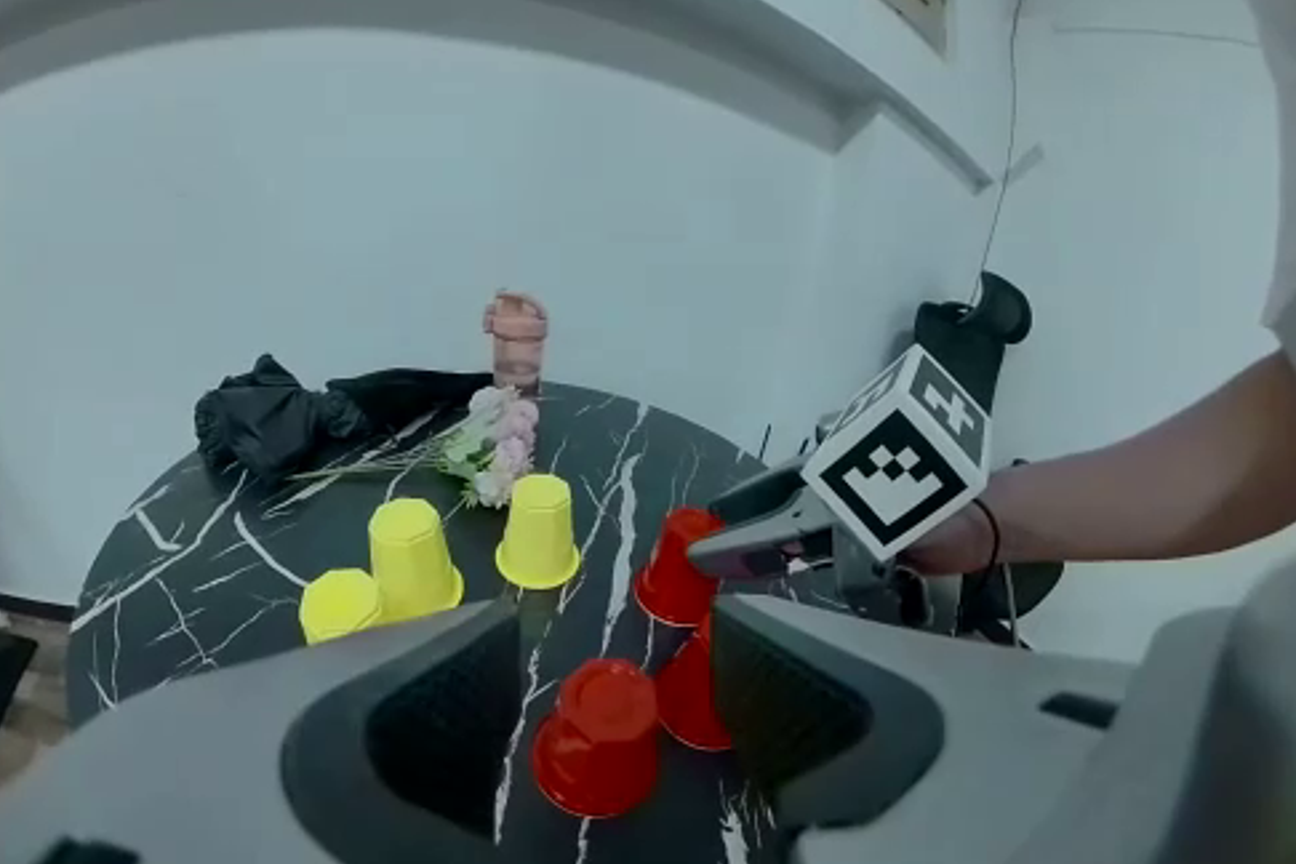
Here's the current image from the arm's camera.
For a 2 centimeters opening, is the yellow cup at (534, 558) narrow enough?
No
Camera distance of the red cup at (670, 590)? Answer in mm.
294 millimeters
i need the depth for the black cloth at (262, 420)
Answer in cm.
36.1 centimeters
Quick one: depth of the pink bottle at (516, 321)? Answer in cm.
57.1 centimeters
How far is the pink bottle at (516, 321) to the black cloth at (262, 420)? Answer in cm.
35.1 centimeters
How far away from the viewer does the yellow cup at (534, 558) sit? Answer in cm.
31.2 centimeters
